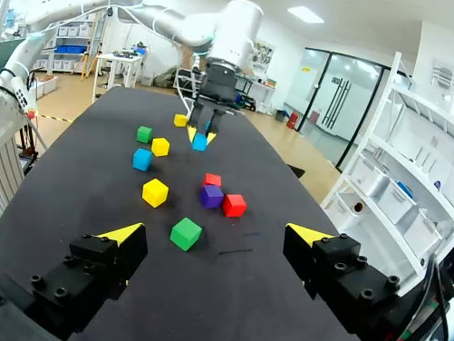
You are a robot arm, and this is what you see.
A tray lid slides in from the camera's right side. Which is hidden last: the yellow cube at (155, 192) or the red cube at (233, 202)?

the yellow cube

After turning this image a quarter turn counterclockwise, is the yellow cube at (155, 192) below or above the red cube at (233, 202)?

below

